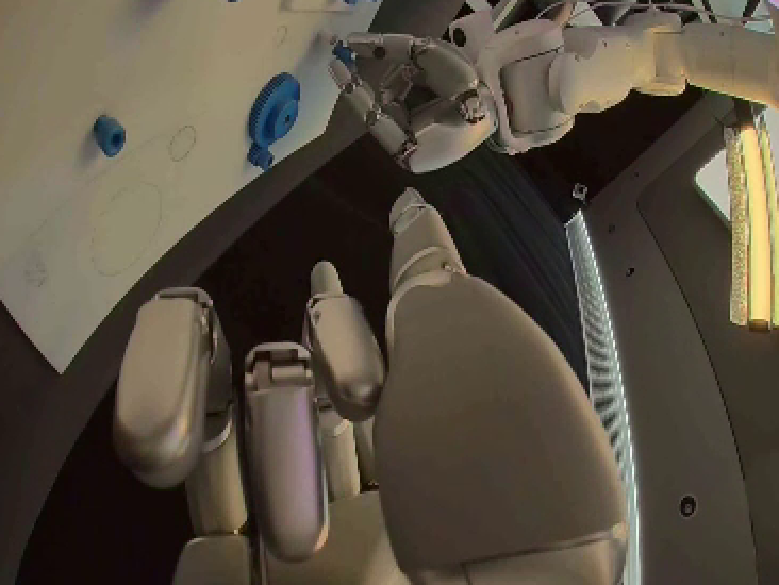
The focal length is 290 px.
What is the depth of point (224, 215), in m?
0.281
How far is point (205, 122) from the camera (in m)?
0.161
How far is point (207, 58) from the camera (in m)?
0.126
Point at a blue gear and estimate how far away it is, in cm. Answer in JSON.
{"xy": [275, 107], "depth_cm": 21.5}
